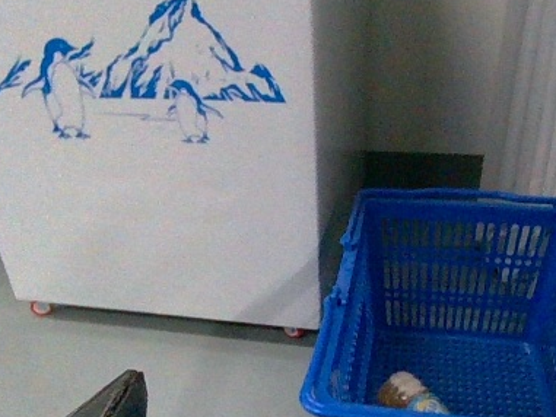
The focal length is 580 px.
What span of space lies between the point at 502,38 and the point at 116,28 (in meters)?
0.740

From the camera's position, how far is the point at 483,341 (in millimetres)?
823

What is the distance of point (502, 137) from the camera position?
1.177 m

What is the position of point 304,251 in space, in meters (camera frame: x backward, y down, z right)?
(-0.798, 0.060, 0.037)

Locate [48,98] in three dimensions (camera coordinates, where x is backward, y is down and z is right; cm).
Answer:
(-76.9, -13.6, -28.4)

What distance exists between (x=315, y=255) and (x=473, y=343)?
271 millimetres

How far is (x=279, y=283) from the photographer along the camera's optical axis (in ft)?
2.708

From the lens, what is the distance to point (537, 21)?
3.291 ft

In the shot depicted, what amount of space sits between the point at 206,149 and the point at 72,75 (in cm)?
18.3

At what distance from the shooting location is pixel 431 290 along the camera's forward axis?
827 mm

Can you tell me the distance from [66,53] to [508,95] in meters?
0.817

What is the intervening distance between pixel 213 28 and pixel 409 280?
16.82 inches

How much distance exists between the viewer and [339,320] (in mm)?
597

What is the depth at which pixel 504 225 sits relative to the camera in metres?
0.745

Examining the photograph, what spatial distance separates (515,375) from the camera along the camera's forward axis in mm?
766

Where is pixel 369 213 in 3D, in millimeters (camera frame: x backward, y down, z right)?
(-787, 7, 126)

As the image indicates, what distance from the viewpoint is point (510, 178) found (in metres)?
1.146
